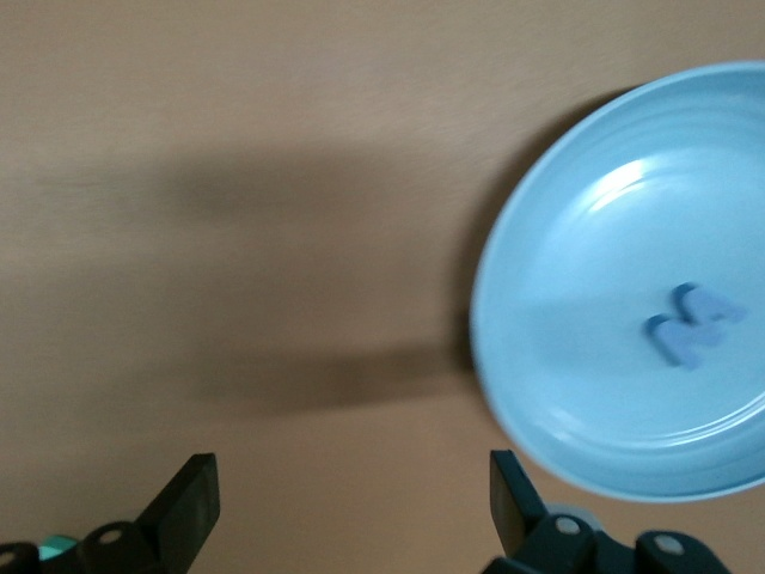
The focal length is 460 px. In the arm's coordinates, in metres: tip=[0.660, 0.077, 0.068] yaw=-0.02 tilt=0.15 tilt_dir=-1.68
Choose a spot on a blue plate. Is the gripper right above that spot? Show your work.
Blue plate: pixel (563, 395)
Spot straight below the gripper: (363, 373)
Offset right in the picture ≈ 0.098 m
Offset up in the picture ≈ -0.010 m
Picture right, in the arm's axes = (cos(yaw), sin(yaw)) = (cos(-0.02), sin(-0.02)) = (1.000, -0.020)
Picture up, in the arm's axes = (-sin(yaw), cos(yaw)) = (0.020, 1.000)
Move = offset right × picture right + offset up × picture up = 0.098 × (1.000, -0.020) + (-0.010) × (0.020, 1.000) = (0.098, -0.012) m
New position = tip + move = (0.660, 0.077) + (0.098, -0.012) = (0.758, 0.065) m
Length of the move = √(0.098² + (-0.012)²) = 0.099 m
Lined up (within 0.02 m)? 0.099 ≥ 0.02, so no
